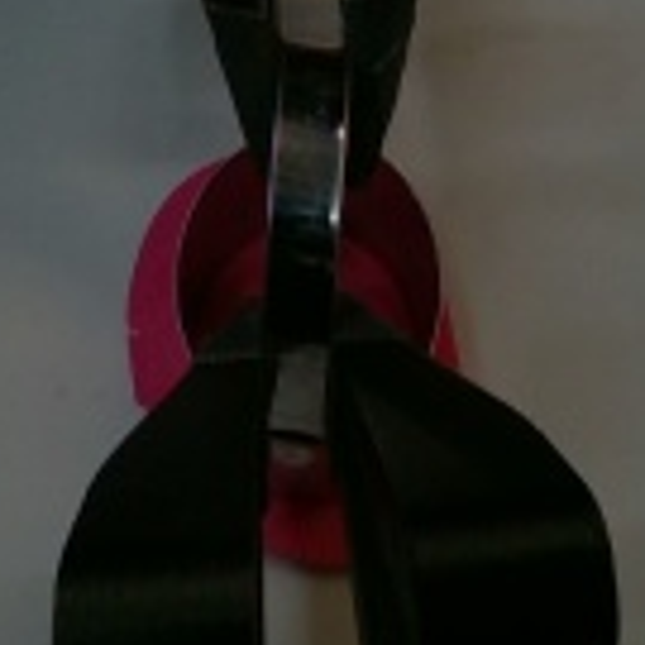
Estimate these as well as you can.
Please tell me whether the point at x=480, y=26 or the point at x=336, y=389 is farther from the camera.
the point at x=480, y=26
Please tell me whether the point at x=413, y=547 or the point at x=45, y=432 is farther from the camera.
the point at x=45, y=432
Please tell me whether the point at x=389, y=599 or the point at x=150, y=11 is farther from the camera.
the point at x=150, y=11
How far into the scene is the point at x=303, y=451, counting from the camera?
about 13.8 cm
